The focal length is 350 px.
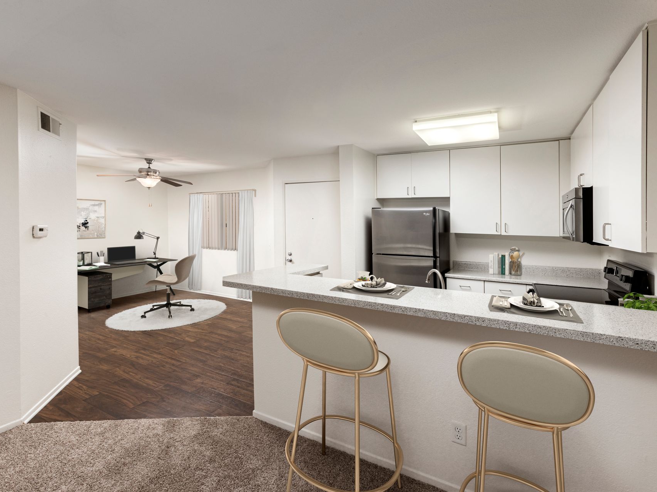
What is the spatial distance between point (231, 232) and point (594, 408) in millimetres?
5812

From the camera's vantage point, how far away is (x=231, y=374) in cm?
324

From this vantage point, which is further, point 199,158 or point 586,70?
point 199,158

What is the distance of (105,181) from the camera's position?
597cm

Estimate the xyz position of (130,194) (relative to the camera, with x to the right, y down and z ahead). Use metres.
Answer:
(-3.75, -0.97, 6.42)

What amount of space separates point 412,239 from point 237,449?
8.90 ft

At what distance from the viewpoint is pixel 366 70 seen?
2.08 metres

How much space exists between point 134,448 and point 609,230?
323cm

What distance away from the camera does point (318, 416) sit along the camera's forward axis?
205 centimetres

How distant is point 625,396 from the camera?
145 centimetres

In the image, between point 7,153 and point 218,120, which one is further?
point 218,120

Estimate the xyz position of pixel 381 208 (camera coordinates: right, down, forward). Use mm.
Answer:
(647, -458, 4320)

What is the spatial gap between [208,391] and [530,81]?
3.29 metres

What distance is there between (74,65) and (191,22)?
3.09 feet

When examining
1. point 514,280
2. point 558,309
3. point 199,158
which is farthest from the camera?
point 199,158

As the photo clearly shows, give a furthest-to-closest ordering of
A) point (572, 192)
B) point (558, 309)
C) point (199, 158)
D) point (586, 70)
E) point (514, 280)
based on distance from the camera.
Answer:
point (199, 158) > point (514, 280) > point (572, 192) > point (586, 70) > point (558, 309)

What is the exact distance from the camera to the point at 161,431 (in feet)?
7.53

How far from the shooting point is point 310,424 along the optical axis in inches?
88.7

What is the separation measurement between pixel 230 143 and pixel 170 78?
1.87 metres

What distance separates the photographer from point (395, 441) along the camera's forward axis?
174 centimetres

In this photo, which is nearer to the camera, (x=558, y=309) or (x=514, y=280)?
(x=558, y=309)

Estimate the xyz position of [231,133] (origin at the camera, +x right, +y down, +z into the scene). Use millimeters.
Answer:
(-996, -1155, 3532)

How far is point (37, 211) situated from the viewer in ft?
8.21
